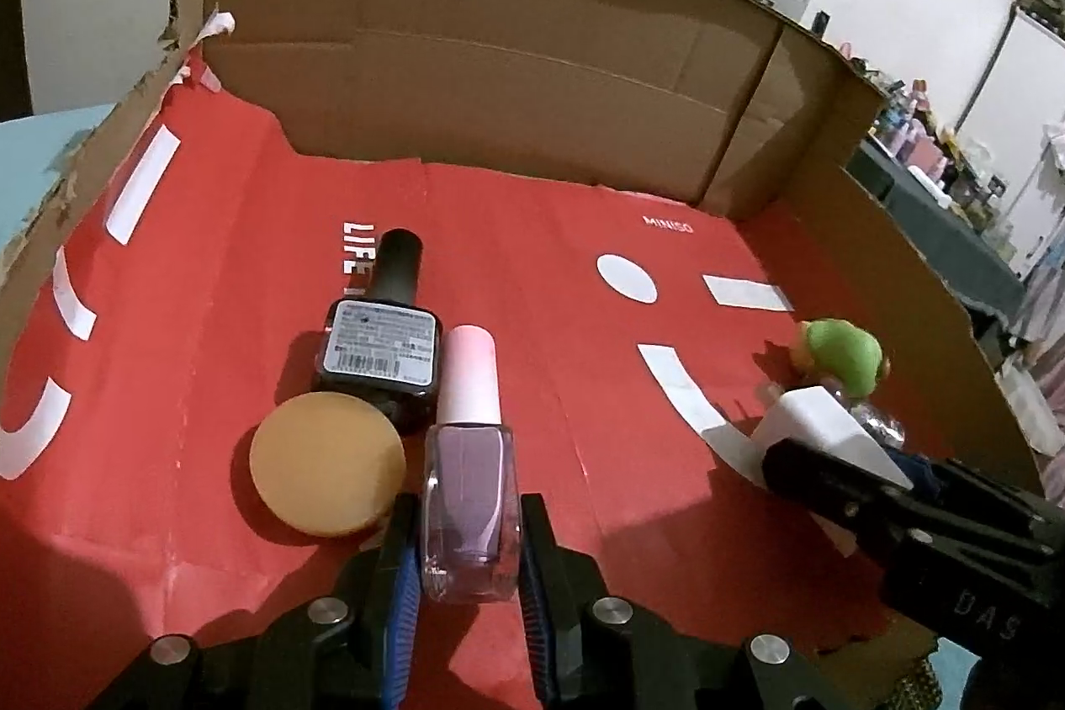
Which one is more distant from the lens: the cardboard tray located at (x=407, y=22) or the small bottle located at (x=472, y=511)? the cardboard tray
Teleop here, how wide is the small bottle located at (x=472, y=511) so I can set the jaws? Report lengths in centimetres. about 1.9 cm
Length of the straight line joining the round disc located at (x=327, y=458) and the cardboard tray located at (x=407, y=22)? Report lengths in centimetres. about 18.6 cm
depth from camera for the round disc located at (x=327, y=458)
Report lengths in centimetres. about 12.0 cm
